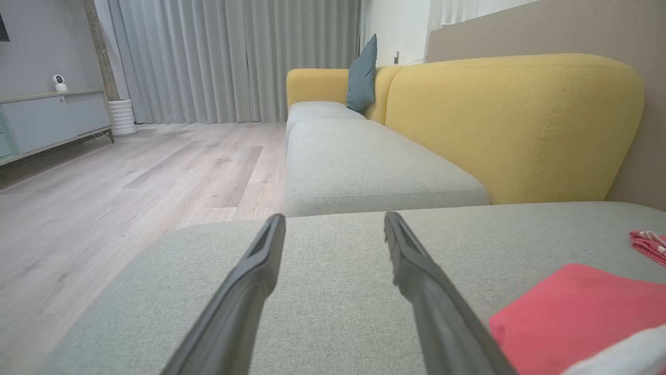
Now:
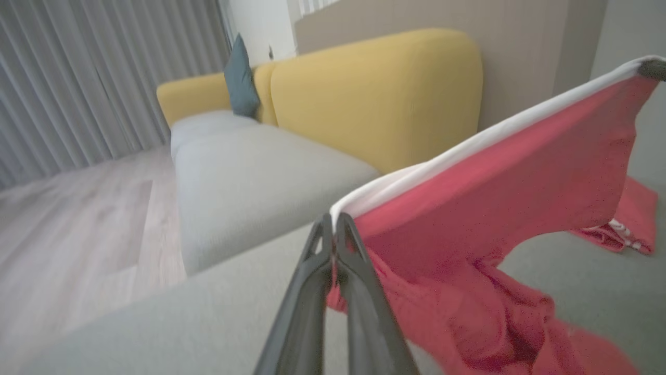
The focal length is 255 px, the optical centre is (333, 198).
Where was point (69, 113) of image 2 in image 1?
[217, 77]
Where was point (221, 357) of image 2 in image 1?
[323, 274]
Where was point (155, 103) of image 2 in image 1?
[281, 85]
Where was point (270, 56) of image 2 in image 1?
[395, 61]
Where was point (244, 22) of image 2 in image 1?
[379, 26]
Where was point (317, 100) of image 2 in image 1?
[436, 107]
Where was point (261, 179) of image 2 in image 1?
[367, 162]
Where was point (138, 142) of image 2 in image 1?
[258, 114]
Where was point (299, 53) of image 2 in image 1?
[427, 61]
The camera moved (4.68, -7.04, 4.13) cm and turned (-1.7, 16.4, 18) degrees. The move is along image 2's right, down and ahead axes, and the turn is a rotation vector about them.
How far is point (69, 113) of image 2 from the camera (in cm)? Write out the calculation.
In image 1: (217, 77)
Lens distortion: too large to triangulate
Depth by eye ~ 257.8 cm
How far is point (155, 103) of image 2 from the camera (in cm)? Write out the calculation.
In image 1: (281, 85)
Lens distortion: small
Without the rotation = (281, 85) rotated by (1.7, -16.4, -18) degrees = (157, 98)
Parallax in y = 98 - 103 = -5 px, too small to triangulate
Depth by eye ~ 297.4 cm
